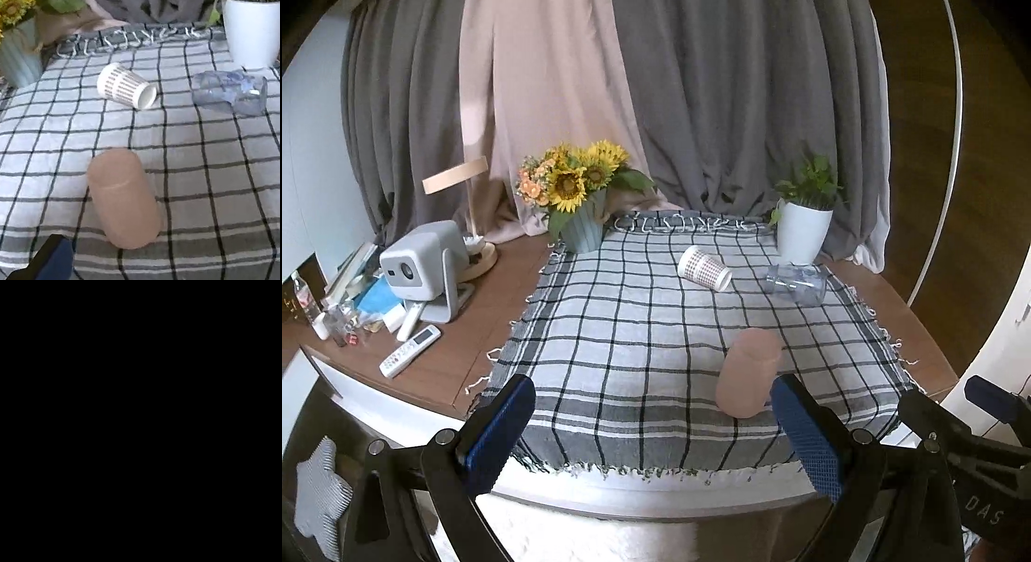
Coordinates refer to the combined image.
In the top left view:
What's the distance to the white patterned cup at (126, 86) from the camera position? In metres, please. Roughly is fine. The camera is 0.55 metres from the white patterned cup at (126, 86).
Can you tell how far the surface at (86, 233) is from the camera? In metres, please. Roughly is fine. I'd estimate 0.38 metres.
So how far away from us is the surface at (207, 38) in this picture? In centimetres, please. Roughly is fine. About 76 centimetres from the camera.
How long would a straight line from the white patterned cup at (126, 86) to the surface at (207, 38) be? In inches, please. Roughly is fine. Estimated: 13 inches.
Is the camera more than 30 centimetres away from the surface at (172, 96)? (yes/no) Yes.
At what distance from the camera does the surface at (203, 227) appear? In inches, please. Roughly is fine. Looks like 14 inches.
